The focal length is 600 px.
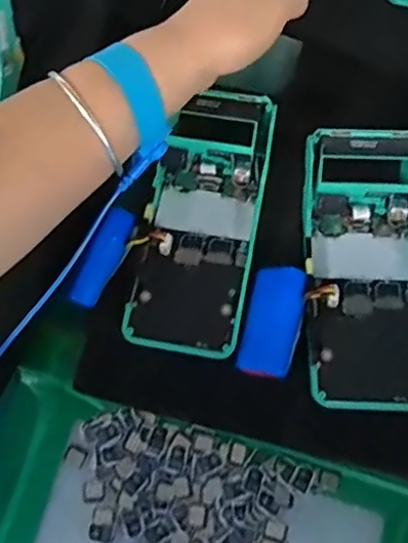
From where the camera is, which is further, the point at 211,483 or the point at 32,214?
the point at 211,483

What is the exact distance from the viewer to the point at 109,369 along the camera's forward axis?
395 millimetres

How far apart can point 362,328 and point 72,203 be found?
0.637 ft

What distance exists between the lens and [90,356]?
39.4 cm

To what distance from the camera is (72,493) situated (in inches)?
15.41

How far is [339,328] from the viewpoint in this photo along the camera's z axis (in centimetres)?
38.1

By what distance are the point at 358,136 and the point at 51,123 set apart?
0.19 meters

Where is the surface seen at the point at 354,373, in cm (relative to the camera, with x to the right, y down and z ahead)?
(9.1, 6.1, 36.9)

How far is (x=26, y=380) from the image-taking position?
41.5 centimetres

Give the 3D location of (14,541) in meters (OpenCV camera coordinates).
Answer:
(-0.116, 0.165, 0.391)

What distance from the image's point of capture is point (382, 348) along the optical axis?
1.223ft

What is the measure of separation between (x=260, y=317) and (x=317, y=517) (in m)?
0.12

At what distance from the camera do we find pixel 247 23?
329mm

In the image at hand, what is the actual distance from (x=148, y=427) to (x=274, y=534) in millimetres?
98

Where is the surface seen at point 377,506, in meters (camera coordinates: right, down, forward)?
(0.106, 0.142, 0.382)

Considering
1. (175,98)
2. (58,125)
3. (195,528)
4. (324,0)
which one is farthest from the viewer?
(324,0)

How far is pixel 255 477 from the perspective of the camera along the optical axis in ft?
1.26

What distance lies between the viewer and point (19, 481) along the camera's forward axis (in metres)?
0.40

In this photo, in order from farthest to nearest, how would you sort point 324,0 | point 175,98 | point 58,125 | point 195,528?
1. point 324,0
2. point 195,528
3. point 175,98
4. point 58,125

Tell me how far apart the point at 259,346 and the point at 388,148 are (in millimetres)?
146

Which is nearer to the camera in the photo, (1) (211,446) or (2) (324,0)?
(1) (211,446)

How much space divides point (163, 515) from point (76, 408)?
87mm

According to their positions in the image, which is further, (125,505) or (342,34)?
(342,34)
